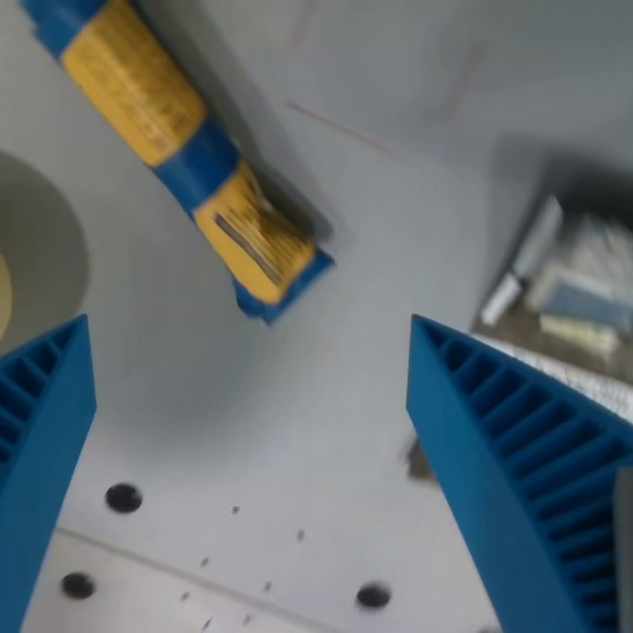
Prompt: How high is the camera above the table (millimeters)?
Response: 321

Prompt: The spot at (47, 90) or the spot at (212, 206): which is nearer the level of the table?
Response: spot at (47, 90)

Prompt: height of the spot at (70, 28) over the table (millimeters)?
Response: 33

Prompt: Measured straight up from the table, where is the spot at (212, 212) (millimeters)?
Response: 33

